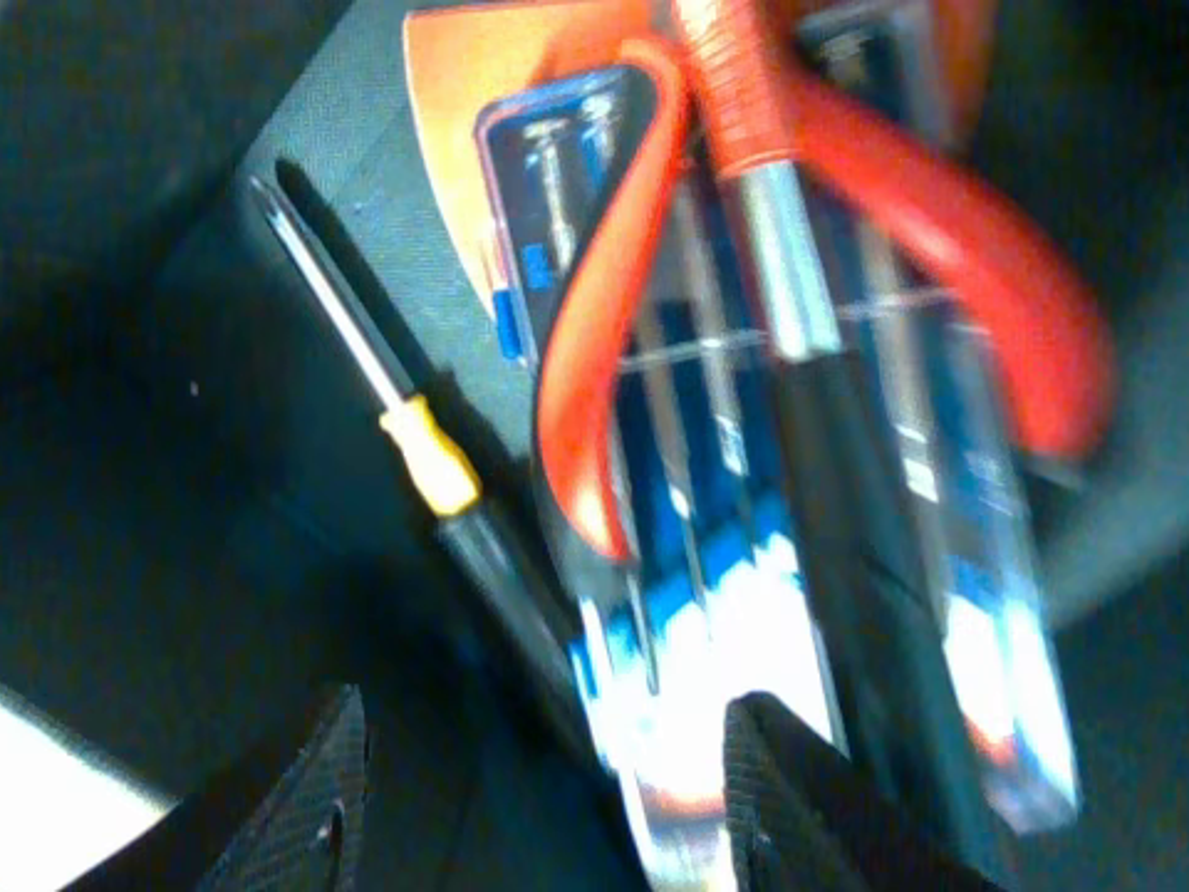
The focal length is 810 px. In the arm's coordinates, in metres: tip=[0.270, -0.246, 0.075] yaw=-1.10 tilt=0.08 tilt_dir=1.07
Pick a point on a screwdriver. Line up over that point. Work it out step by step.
Screwdriver: pixel (479, 536)
Spot straight below the gripper: (565, 459)
Gap right in the picture ~ -0.016 m
Gap up in the picture ~ -0.012 m
Picture right, in the arm's axes = (cos(yaw), sin(yaw)) = (cos(-1.10), sin(-1.10)) = (0.454, -0.891)
Picture up, in the arm's axes = (-sin(yaw), cos(yaw)) = (0.891, 0.454)
Move = gap right * picture right + gap up * picture up = -0.016 * (0.454, -0.891) + (-0.012) * (0.891, 0.454) = (-0.018, 0.009) m
Goal = tip + move = (0.270, -0.246) + (-0.018, 0.009) = (0.252, -0.237) m
Distance to move = sqrt((-0.018)**2 + 0.009**2) = 0.02012 m
Lined up before moving (within 0.02 m)? 0.02012 >= 0.02, so no
